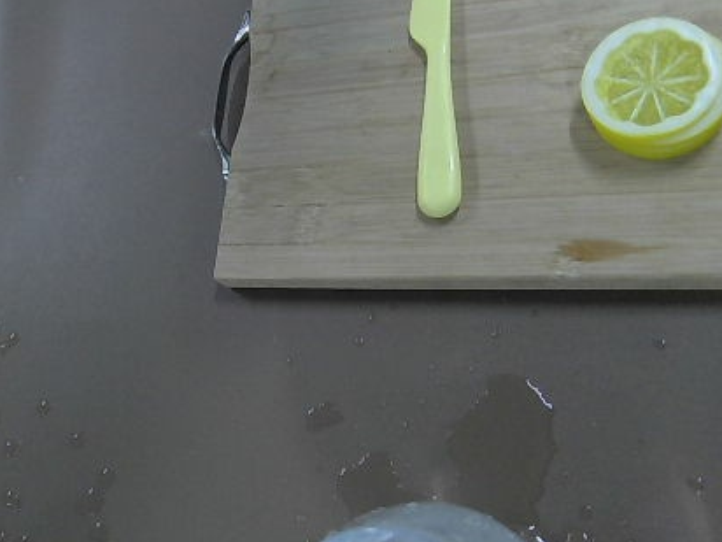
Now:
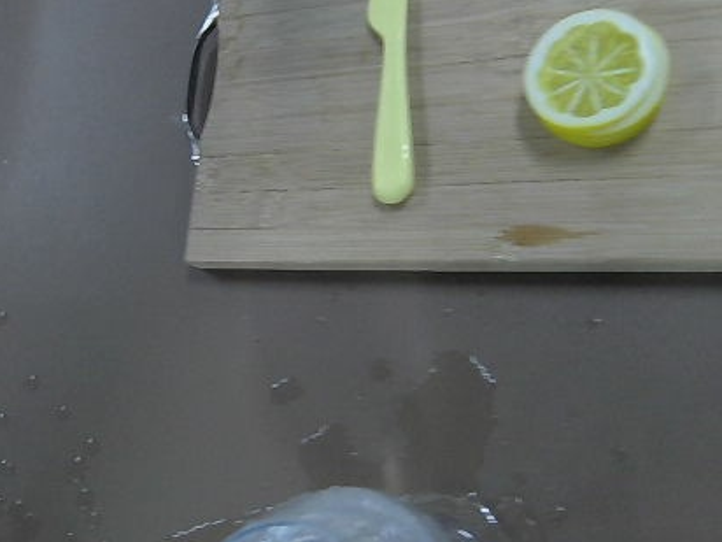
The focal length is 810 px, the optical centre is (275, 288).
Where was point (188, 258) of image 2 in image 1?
[217, 275]
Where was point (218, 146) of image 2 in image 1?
[249, 160]
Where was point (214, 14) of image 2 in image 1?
[245, 29]
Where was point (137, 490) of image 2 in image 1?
[157, 524]
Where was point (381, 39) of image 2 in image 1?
[423, 52]
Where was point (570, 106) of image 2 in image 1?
[631, 114]
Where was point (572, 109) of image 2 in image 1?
[634, 117]
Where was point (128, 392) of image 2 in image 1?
[149, 418]
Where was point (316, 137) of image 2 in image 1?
[356, 151]
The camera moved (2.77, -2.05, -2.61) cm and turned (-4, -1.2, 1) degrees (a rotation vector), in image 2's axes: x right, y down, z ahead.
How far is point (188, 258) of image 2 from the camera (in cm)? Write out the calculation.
Match in image 1: (217, 275)
Lens distortion: small
Without the rotation = (217, 275) rotated by (4, 1.2, -1) degrees = (233, 219)
Shift in x = 233 − 188 = 45 px
Pixels from centre = 233 − 275 = -42 px
Depth = (focal length × move right − pixels from centre × move ahead) / shift = (810 × 2.77 − (-42) × (-2.61)) / 45 = (2243.7 − 109.62) / 45 = 2134.08 / 45 = 47.4 cm
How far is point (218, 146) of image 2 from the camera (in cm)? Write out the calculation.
Match in image 1: (249, 160)
Lens distortion: small
Without the rotation = (249, 160) rotated by (4, 1.2, -1) degrees = (263, 102)
Shift in x = 263 − 218 = 45 px
Pixels from centre = 263 − 275 = -12 px
Depth = (focal length × move right − pixels from centre × move ahead) / shift = (810 × 2.77 − (-12) × (-2.61)) / 45 = (2243.7 − 31.32) / 45 = 2212.38 / 45 = 49.2 cm
